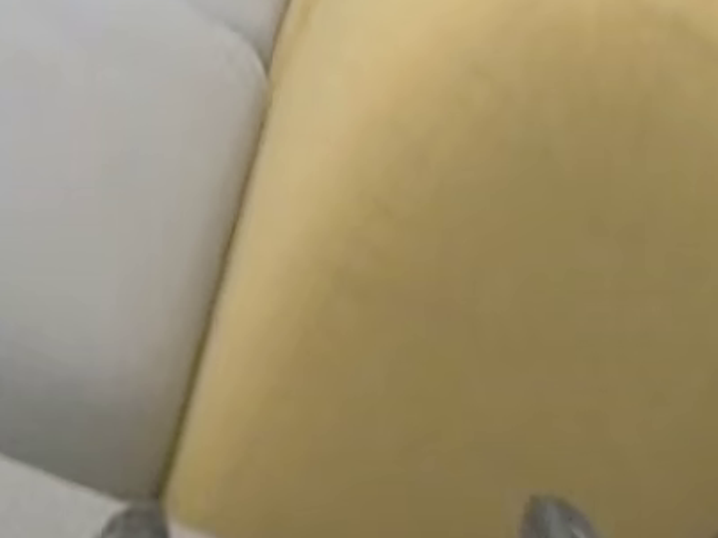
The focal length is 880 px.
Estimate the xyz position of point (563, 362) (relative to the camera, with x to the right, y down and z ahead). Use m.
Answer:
(0.104, 0.048, 0.450)

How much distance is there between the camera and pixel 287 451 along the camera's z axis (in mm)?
485

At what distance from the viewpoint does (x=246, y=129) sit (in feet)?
3.61

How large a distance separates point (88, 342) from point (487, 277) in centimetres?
26.4

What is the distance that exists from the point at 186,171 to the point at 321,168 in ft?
1.26

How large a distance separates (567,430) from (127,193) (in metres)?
0.43

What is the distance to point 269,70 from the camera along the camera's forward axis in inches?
59.93

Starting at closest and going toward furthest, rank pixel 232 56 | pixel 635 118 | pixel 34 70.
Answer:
pixel 635 118
pixel 34 70
pixel 232 56

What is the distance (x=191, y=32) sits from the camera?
125.0 cm

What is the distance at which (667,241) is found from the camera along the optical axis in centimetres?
42.8

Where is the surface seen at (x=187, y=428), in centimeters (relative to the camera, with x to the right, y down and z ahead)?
(-11.5, 10.5, 57.7)

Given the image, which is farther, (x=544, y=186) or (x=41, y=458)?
(x=41, y=458)

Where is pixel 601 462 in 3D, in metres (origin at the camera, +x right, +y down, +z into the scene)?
(0.133, 0.105, 0.474)

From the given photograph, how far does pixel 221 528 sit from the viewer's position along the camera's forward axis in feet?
1.69

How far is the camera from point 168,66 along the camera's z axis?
1.07 m

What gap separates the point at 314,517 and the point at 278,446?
50 millimetres

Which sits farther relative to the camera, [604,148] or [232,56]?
[232,56]

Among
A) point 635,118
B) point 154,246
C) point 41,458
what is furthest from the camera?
point 154,246

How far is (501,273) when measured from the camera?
0.43 m

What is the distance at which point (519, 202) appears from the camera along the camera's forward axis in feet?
1.39

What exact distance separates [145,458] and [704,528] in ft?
1.15

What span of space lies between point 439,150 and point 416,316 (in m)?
0.08

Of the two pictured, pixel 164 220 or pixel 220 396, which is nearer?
pixel 220 396
